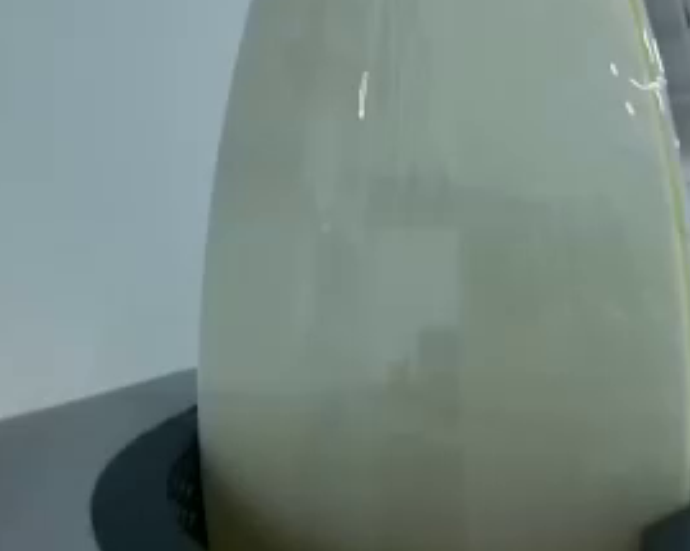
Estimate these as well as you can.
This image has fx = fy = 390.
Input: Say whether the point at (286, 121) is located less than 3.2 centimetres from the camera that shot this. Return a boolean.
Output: false
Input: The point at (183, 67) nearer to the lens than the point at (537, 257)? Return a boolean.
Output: false
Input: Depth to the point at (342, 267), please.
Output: 7.0 centimetres
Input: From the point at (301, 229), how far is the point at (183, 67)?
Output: 99.6 centimetres
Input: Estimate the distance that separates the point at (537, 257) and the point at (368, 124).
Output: 3.8 centimetres
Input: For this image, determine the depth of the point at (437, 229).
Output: 6.3 centimetres
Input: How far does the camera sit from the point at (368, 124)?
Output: 6.7 centimetres
